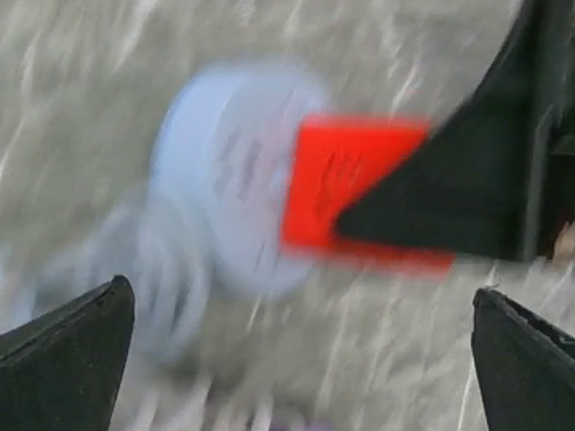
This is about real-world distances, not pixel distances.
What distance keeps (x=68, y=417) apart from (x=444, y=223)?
0.15m

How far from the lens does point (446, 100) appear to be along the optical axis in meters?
0.40

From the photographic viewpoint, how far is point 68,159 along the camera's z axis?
285 mm

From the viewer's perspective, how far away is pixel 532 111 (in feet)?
0.67

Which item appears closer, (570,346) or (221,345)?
(570,346)

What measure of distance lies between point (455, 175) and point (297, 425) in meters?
0.17

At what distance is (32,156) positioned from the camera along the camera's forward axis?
0.914 ft

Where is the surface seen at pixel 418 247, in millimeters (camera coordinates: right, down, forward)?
(49, 12, 233)

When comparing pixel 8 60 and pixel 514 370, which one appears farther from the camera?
pixel 8 60

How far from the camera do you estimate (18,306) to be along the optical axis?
272mm

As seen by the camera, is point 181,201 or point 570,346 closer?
point 570,346

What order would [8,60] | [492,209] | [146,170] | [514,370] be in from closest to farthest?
[514,370]
[492,209]
[8,60]
[146,170]

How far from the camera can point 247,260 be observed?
272 millimetres

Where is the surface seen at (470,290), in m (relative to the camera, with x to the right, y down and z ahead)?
(0.118, 0.048, 0.396)

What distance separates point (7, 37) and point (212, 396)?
7.41 inches

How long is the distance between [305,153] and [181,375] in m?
0.12

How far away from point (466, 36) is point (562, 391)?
35.7 cm

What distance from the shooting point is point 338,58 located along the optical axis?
35.8cm

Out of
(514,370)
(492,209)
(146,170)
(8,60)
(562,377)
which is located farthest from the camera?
(146,170)

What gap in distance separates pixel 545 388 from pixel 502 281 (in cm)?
32.9

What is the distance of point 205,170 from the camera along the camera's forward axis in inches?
9.77

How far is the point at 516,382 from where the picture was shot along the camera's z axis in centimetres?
11.4

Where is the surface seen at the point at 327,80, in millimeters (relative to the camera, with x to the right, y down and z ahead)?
(23, -75, 353)
